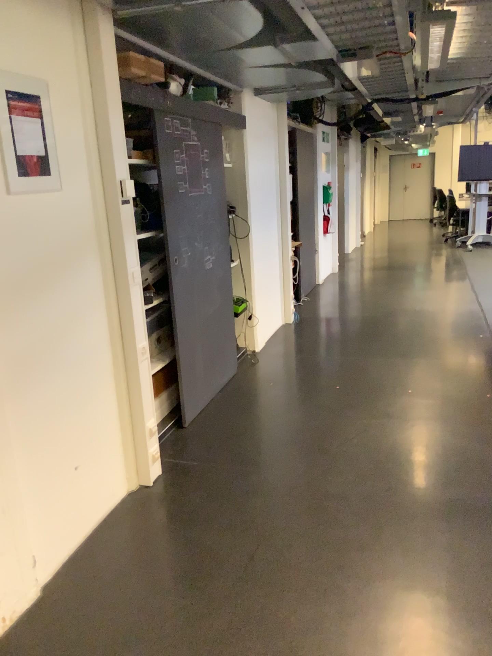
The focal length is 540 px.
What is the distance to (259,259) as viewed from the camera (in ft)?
15.9

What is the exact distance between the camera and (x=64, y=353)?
224 cm

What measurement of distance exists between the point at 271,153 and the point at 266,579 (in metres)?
3.85

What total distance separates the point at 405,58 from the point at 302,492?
2.38 metres

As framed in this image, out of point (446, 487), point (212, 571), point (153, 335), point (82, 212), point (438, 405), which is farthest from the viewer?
point (438, 405)

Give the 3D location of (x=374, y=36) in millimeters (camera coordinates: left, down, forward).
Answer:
(-609, -1391, 2605)

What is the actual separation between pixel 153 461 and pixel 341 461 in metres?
1.00

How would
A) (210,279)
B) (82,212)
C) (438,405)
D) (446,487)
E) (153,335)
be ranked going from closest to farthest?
(82,212), (446,487), (153,335), (438,405), (210,279)

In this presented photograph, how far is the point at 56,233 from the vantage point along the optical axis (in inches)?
85.4

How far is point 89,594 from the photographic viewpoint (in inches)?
81.2

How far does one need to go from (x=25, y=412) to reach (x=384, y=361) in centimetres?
310

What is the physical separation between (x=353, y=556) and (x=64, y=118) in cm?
212

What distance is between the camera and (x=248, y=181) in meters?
4.65

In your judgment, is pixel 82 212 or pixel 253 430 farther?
pixel 253 430

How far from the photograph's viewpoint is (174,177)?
3.26 m

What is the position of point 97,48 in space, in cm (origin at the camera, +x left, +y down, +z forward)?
(64, -119, 233)

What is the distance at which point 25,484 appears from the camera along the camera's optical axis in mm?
2023

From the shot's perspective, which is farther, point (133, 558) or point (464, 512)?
point (464, 512)

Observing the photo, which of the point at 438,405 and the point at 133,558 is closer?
the point at 133,558

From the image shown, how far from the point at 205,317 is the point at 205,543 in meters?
1.76

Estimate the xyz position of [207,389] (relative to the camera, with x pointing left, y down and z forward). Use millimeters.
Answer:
(281, 451, 3867)

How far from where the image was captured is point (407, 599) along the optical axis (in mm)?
1955

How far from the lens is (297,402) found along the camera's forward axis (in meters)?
3.73
